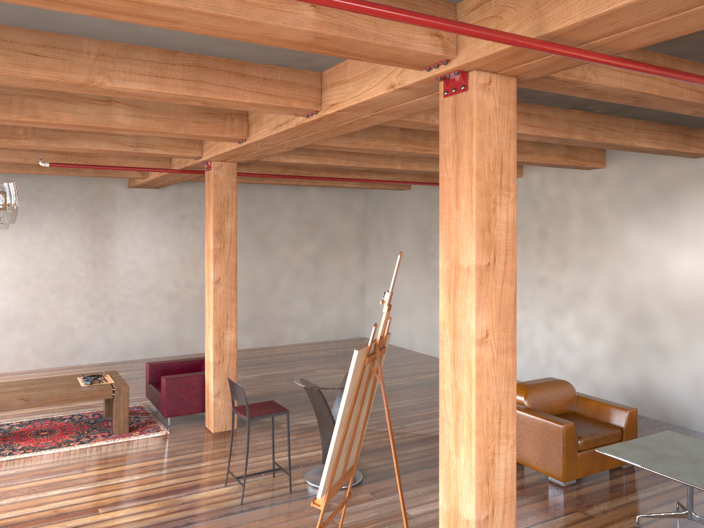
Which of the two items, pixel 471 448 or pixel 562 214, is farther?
pixel 562 214

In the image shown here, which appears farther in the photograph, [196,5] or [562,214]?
[562,214]

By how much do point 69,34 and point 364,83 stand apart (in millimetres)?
1725

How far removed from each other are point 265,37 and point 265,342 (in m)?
10.1

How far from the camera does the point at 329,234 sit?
42.4 feet

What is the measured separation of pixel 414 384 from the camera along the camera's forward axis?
9.13 m

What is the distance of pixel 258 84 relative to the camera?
4041mm

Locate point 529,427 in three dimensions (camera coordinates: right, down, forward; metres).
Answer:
(1.67, 1.81, 5.74)

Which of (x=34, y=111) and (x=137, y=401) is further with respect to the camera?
(x=137, y=401)

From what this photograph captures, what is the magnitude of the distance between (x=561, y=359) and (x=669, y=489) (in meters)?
3.32

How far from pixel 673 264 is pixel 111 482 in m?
6.50

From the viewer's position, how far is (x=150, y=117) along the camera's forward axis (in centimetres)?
512

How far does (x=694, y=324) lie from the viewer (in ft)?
23.0

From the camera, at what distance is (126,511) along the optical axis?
4.94 meters

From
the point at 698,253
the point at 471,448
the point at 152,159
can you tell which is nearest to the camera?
the point at 471,448

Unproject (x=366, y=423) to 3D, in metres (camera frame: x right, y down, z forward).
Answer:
(0.10, 1.32, 4.31)

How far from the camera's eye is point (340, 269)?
1305 centimetres

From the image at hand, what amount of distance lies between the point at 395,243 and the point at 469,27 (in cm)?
1005

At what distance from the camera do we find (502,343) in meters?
3.16

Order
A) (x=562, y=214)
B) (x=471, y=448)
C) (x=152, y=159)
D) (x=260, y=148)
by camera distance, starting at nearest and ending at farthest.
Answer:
(x=471, y=448)
(x=260, y=148)
(x=152, y=159)
(x=562, y=214)

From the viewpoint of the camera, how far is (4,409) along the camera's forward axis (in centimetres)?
625

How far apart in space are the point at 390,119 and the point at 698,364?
16.6 feet

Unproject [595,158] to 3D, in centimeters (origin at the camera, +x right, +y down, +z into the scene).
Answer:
(315, -100, 790)
